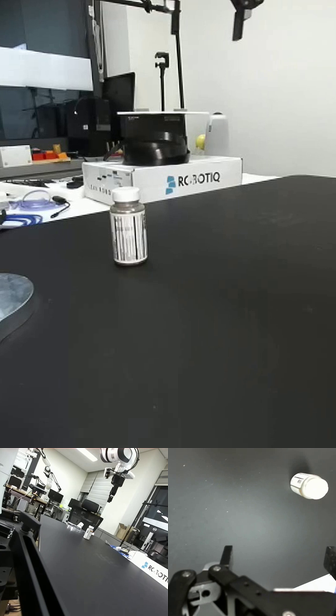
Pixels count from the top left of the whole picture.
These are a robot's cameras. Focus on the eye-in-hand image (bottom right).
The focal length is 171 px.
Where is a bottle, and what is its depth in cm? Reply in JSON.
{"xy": [309, 486], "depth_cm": 35.3}
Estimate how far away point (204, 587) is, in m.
0.11
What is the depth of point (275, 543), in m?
0.52
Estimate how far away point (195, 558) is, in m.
0.51
